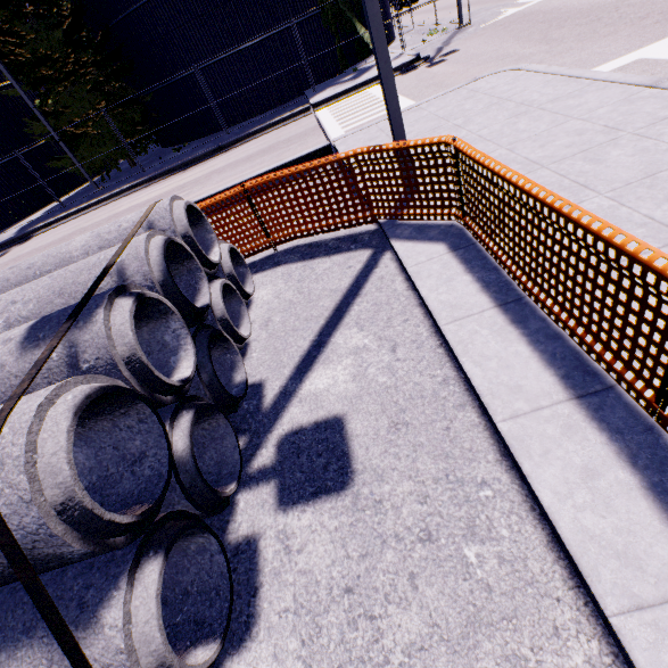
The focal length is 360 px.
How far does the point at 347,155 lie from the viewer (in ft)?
18.0

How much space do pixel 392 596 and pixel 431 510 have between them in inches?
24.5

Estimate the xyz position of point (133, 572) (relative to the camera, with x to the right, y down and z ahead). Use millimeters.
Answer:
(-1160, 1389, 2102)

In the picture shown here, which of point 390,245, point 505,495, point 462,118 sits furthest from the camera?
point 462,118

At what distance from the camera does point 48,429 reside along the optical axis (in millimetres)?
1901

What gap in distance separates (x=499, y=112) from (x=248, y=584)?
9.23 metres

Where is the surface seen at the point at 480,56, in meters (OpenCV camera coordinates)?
(5.27, -9.93, 13.18)

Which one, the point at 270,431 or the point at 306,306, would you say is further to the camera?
the point at 306,306

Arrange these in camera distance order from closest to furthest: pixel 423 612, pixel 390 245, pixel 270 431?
pixel 423 612 → pixel 270 431 → pixel 390 245

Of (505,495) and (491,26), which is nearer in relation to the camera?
(505,495)

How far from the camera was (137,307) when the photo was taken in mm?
3230

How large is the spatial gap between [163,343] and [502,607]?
132 inches

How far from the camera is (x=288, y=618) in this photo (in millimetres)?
2475

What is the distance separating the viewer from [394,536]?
262 cm

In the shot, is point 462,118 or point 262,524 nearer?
point 262,524

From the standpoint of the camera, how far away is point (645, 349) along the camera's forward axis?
2.36 m

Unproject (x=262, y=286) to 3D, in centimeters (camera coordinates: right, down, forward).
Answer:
(-119, -79, 610)

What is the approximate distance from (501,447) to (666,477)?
37.8 inches

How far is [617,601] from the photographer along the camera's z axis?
1874 millimetres

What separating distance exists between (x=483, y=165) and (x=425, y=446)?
2839mm

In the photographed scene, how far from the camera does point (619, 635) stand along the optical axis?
1.78m

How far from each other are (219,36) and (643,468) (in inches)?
945

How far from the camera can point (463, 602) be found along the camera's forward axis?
2.21 meters
